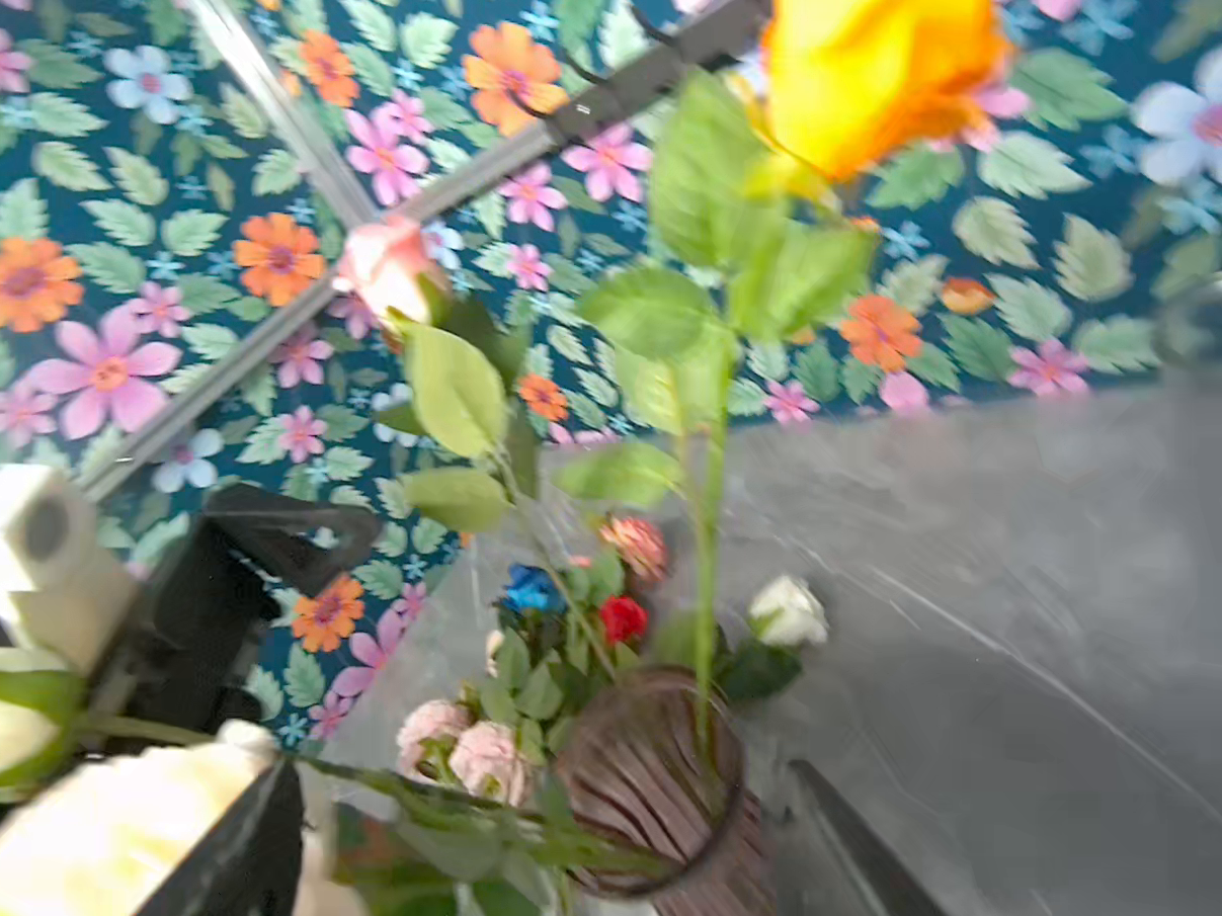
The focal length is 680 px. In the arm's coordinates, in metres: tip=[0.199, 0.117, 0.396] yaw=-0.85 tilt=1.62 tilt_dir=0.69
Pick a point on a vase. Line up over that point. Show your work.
Vase: pixel (657, 792)
Where the gripper would land: below the picture
Error right in the picture ≈ -0.054 m
Error up in the picture ≈ 0.162 m
Picture right, in the arm's axes = (cos(yaw), sin(yaw)) = (cos(-0.85), sin(-0.85)) = (0.660, -0.751)
Picture up, in the arm's axes = (-sin(yaw), cos(yaw)) = (0.751, 0.660)
Move = error right × picture right + error up × picture up = -0.054 × (0.660, -0.751) + 0.162 × (0.751, 0.660) = (0.086, 0.147) m
Goal = tip + move = (0.199, 0.117) + (0.086, 0.147) = (0.285, 0.264) m
Distance to move = √(0.086² + 0.147²) = 0.170 m
Lined up to begin with (within 0.02 m)? 0.170 ≥ 0.02, so no
